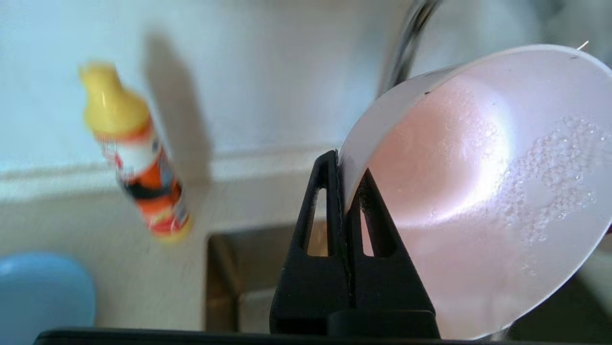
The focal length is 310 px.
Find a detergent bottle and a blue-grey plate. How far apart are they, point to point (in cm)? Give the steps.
Detergent bottle: at (134, 157), depth ≈ 32.4 cm
Blue-grey plate: at (42, 293), depth ≈ 37.6 cm
Offset across the image ≈ 21.7 cm
Depth offset = 37.6 - 32.4 = 5.2 cm
Straight-line distance = √(offset across the image² + depth offset²) = √(21.7² + 5.2²) = 22.3 cm
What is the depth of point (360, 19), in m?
0.42
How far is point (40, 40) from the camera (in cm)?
35.9
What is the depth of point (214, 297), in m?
0.39
